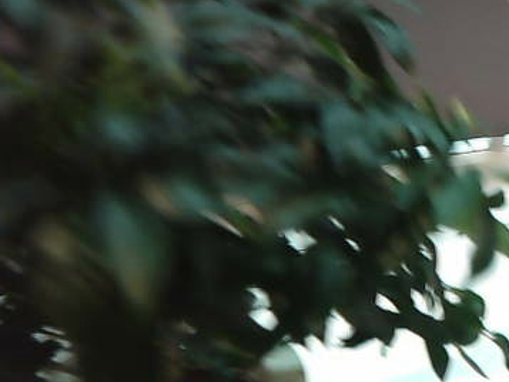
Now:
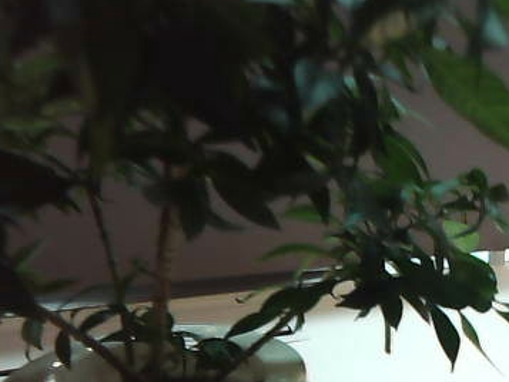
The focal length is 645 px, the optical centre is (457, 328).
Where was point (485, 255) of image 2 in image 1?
[484, 145]
